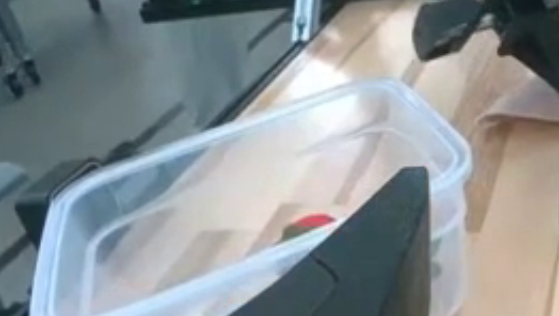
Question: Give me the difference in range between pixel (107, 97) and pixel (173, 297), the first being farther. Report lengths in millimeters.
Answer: ~3074 millimeters

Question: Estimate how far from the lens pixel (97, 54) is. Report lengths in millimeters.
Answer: ~3974 millimeters

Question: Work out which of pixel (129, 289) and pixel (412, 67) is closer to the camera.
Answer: Pixel (129, 289)

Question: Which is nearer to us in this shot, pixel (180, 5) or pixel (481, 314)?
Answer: Pixel (481, 314)

